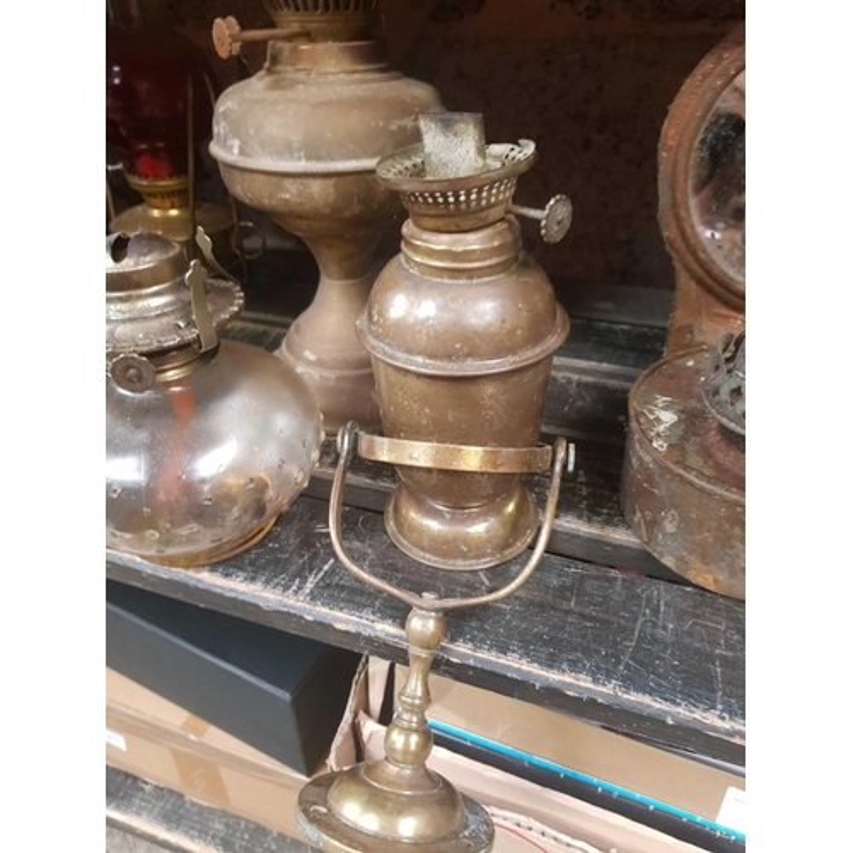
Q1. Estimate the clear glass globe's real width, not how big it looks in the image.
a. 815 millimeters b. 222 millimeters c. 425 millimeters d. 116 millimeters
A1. d

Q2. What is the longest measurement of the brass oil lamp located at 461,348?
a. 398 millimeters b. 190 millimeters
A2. b

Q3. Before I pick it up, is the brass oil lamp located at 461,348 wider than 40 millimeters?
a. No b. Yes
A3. b

